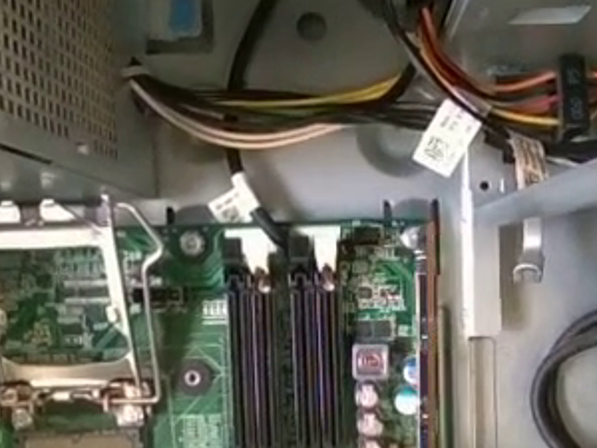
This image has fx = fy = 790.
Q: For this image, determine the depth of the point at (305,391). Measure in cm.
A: 24.7cm.
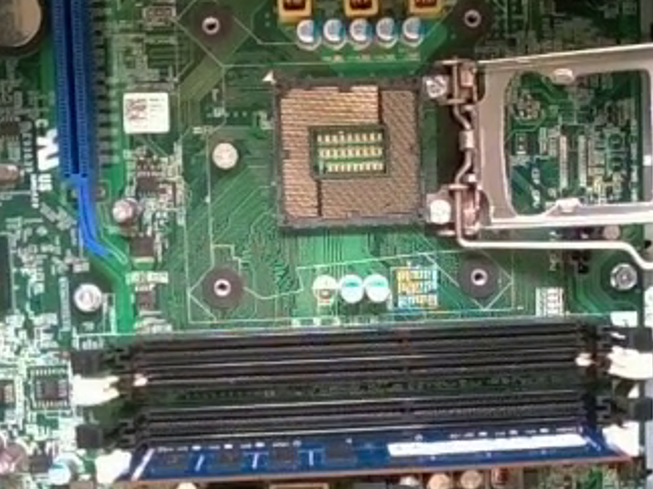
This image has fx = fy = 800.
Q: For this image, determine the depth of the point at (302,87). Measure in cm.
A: 23.2cm.
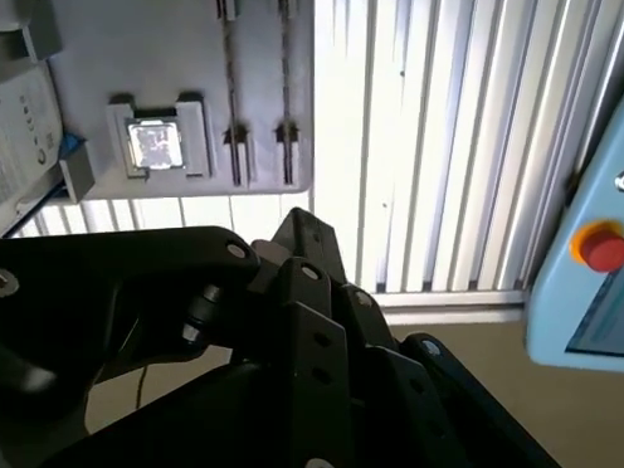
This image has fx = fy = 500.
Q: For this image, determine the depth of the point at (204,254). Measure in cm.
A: 10.4cm.
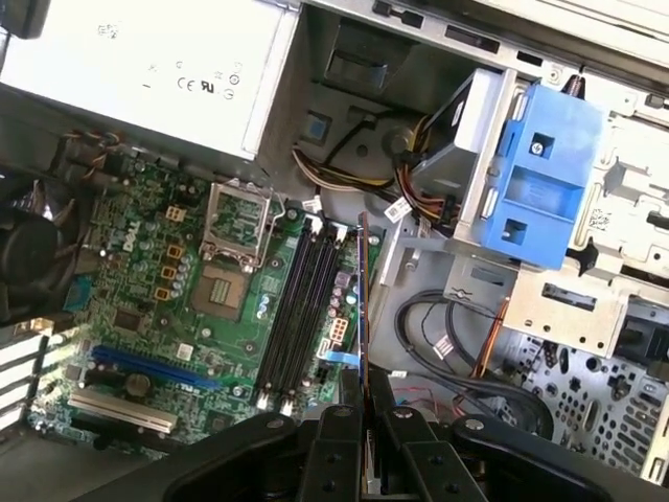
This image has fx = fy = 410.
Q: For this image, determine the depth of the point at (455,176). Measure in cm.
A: 26.5cm.
